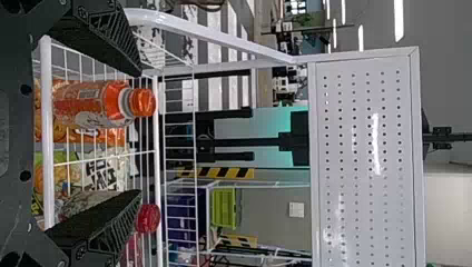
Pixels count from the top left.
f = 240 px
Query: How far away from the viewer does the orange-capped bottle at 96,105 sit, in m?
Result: 0.299 m.
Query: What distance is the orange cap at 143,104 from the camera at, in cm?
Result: 30.8 cm.
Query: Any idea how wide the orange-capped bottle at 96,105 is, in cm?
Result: 5.9 cm.
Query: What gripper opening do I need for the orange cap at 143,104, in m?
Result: 0.032 m.
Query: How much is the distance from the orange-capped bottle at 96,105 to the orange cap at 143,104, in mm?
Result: 56 mm.
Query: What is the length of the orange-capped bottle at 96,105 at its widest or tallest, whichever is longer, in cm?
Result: 13.5 cm.
